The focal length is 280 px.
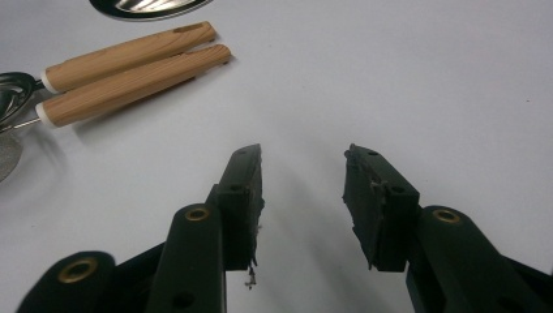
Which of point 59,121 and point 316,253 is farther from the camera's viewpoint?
point 59,121

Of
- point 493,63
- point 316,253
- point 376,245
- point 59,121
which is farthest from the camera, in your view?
point 493,63

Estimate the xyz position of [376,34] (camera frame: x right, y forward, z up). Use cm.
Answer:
(7.7, 21.6, 9.3)

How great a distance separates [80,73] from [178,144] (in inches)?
3.49

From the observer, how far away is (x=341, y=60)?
20.5cm

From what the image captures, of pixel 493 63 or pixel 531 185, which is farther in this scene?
pixel 493 63

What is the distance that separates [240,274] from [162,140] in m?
0.098

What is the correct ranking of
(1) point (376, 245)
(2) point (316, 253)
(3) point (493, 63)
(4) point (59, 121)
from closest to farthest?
(1) point (376, 245)
(2) point (316, 253)
(4) point (59, 121)
(3) point (493, 63)

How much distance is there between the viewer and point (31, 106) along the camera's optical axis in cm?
19.7

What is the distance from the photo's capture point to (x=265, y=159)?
0.170 metres

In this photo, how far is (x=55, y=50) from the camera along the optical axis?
23.5 cm

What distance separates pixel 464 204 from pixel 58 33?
0.334m

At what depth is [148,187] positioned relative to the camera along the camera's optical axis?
0.166 m

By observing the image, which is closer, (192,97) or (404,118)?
(404,118)

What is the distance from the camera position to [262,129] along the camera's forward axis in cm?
18.1

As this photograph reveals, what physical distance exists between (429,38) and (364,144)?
0.108m

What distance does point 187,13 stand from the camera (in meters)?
0.245

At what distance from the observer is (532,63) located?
191mm

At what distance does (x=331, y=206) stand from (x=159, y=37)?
0.171 metres

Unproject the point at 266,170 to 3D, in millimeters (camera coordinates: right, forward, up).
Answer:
(-5, 167, -8)

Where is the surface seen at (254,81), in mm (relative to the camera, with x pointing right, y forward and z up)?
(-15, 201, 53)

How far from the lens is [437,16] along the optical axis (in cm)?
22.0

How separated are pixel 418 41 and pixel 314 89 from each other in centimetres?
9.0
